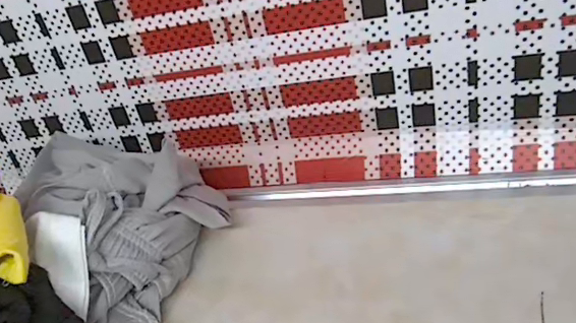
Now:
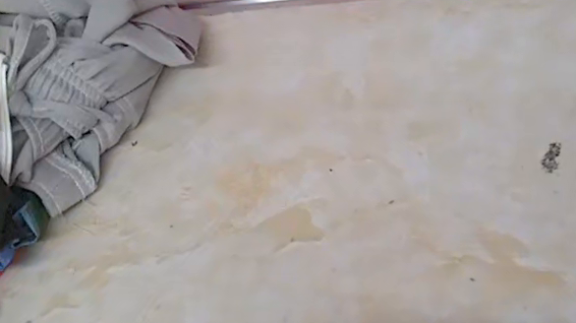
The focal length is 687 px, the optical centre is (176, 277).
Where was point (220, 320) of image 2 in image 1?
out of view
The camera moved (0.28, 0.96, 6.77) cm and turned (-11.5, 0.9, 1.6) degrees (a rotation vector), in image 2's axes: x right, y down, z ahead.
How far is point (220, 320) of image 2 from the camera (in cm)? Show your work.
In image 1: out of view, so can't triangulate
Depth by eye ≈ 38.2 cm
